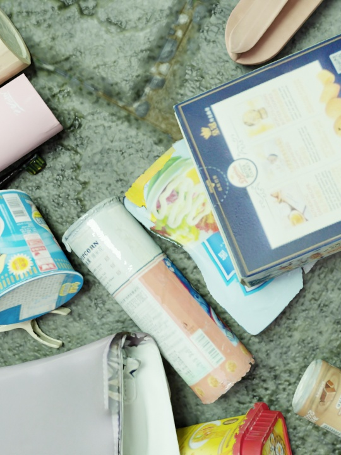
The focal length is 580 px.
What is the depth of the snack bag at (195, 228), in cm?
57.2
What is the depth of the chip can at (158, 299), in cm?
57.4
